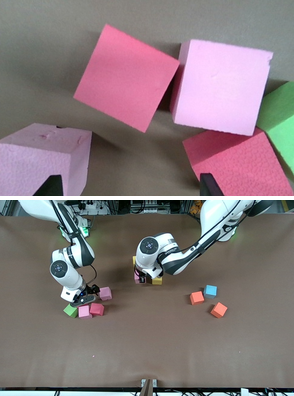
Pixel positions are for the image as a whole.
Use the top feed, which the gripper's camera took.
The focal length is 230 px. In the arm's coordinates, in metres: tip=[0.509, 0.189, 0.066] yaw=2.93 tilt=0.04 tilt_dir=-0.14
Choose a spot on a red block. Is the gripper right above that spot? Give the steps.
Red block: at (239, 169)
Where the gripper would land: (138, 142)
Error right in the picture ≈ 0.079 m
Error up in the picture ≈ 0.000 m
Picture right, in the arm's axes = (cos(yaw), sin(yaw)) = (cos(2.93), sin(2.93)) = (-0.978, 0.210)
Picture up, in the arm's axes = (-sin(yaw), cos(yaw)) = (-0.210, -0.978)
Move = error right × picture right + error up × picture up = 0.079 × (-0.978, 0.210) + 0.000 × (-0.210, -0.978) = (-0.077, 0.017) m
Goal = tip + move = (0.509, 0.189) + (-0.077, 0.017) = (0.432, 0.206) m
Distance to move = √((-0.077)² + 0.017²) = 0.079 m
Lined up (within 0.02 m)? 0.079 ≥ 0.02, so no
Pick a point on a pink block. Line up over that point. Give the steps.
Pink block: at (222, 87)
Where the gripper would land: (138, 142)
Error right in the picture ≈ 0.065 m
Error up in the picture ≈ 0.061 m
Picture right, in the arm's axes = (cos(yaw), sin(yaw)) = (cos(2.93), sin(2.93)) = (-0.978, 0.210)
Picture up, in the arm's axes = (-sin(yaw), cos(yaw)) = (-0.210, -0.978)
Move = error right × picture right + error up × picture up = 0.065 × (-0.978, 0.210) + 0.061 × (-0.210, -0.978) = (-0.076, -0.046) m
Goal = tip + move = (0.509, 0.189) + (-0.076, -0.046) = (0.433, 0.143) m
Distance to move = √((-0.076)² + (-0.046)²) = 0.089 m
Lined up to begin with (within 0.02 m)? 0.089 ≥ 0.02, so no
